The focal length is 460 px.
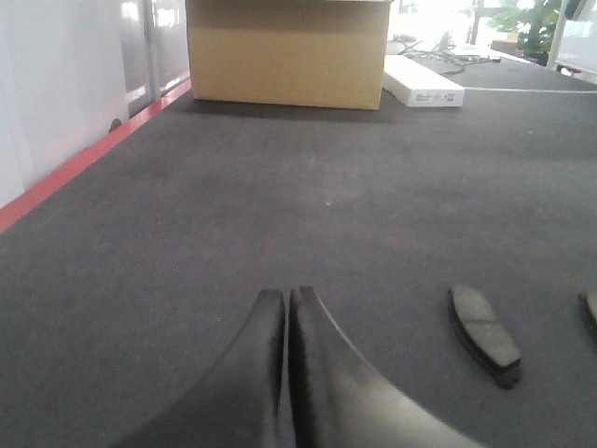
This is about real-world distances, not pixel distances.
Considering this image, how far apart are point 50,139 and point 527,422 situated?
710 millimetres

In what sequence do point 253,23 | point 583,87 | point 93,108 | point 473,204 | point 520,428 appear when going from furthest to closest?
1. point 583,87
2. point 253,23
3. point 93,108
4. point 473,204
5. point 520,428

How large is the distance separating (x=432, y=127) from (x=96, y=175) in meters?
0.672

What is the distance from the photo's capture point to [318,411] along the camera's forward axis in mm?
73

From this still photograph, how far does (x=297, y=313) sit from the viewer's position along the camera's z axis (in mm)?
110

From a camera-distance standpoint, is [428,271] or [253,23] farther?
[253,23]

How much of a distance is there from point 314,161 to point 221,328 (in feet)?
1.422

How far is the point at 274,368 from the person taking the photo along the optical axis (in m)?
0.089

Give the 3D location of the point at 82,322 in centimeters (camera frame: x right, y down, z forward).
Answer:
(-17.2, 9.9, 38.7)

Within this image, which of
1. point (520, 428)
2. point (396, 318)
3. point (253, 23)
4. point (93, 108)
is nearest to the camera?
point (520, 428)

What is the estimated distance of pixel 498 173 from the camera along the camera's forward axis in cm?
73.9

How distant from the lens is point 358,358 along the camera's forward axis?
0.293ft

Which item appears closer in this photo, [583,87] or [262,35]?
[262,35]

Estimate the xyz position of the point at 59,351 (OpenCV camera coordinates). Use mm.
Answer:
(-176, 113, 357)

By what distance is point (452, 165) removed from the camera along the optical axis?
0.767 m

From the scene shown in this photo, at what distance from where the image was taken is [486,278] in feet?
1.523

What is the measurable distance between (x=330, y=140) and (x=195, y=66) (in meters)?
0.435

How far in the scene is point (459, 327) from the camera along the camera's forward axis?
386mm

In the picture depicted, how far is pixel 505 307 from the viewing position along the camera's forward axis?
0.423 meters

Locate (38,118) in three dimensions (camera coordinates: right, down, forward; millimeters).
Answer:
(-368, -127, 684)

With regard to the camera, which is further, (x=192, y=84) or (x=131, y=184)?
(x=192, y=84)

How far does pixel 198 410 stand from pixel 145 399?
0.924ft

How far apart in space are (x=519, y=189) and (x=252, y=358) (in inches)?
26.79
